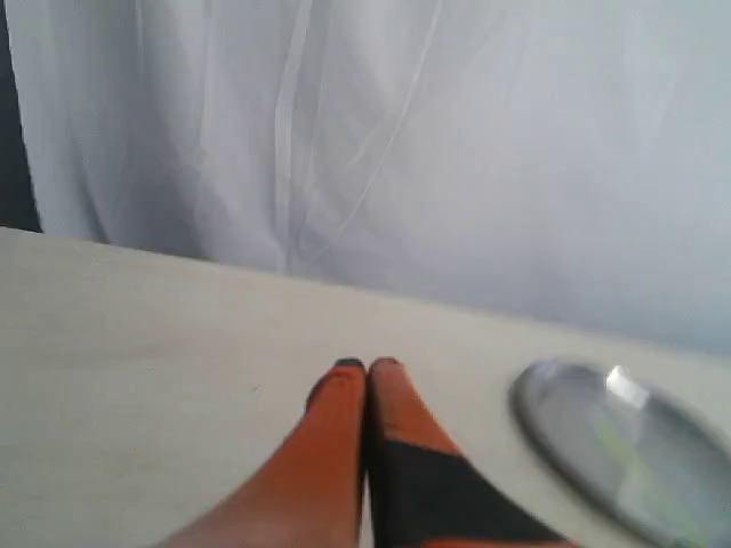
Query: How far away from the viewer does the spot at pixel (696, 287) sit? (in cm)
Result: 96.7 cm.
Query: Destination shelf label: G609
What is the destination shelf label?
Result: G609
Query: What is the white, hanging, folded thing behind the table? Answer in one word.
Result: Curtain
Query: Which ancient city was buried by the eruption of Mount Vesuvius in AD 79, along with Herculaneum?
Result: Pompeii
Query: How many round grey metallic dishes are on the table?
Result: Just one
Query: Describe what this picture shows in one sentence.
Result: A blurry view of a pale tabletop with a round grey metallic dish on the right, orange and black gripper fingers at the bottom, and a white curtain behind.
